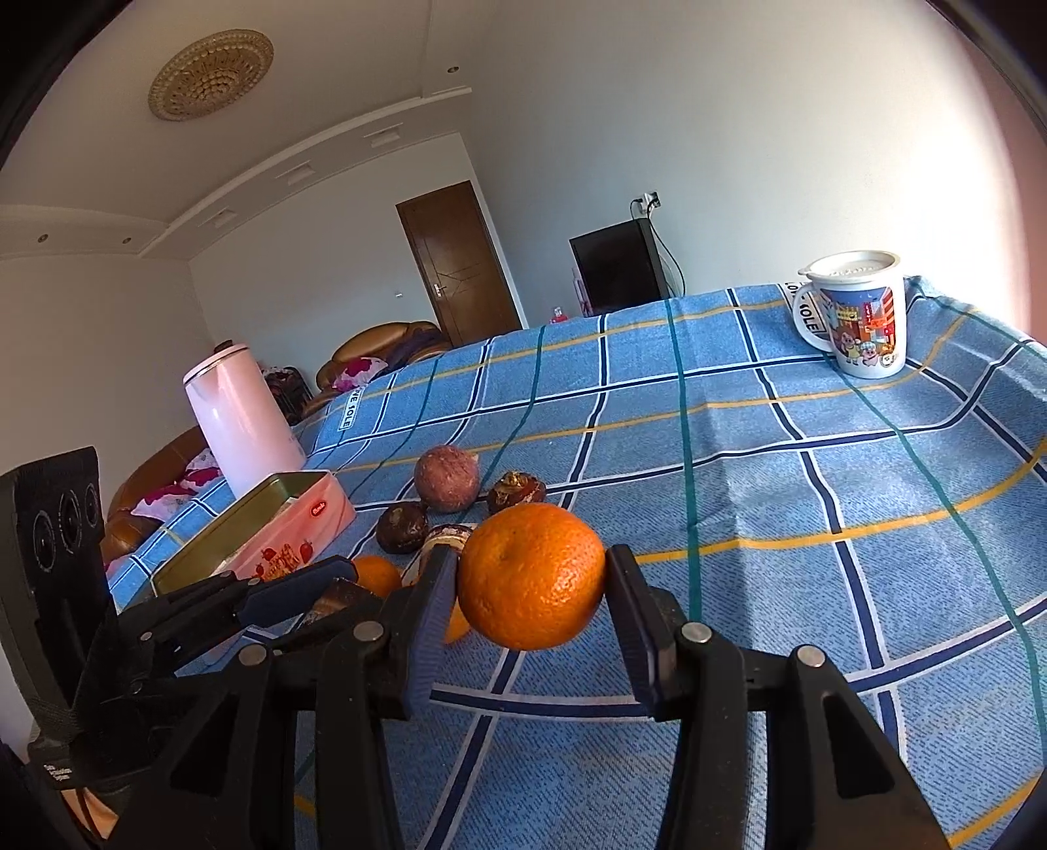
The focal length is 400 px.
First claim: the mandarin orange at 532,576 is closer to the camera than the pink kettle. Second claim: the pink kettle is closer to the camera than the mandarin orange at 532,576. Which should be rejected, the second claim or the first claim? the second claim
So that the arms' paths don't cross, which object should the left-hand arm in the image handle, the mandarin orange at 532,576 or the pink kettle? the pink kettle
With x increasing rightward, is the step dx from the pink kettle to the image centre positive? yes
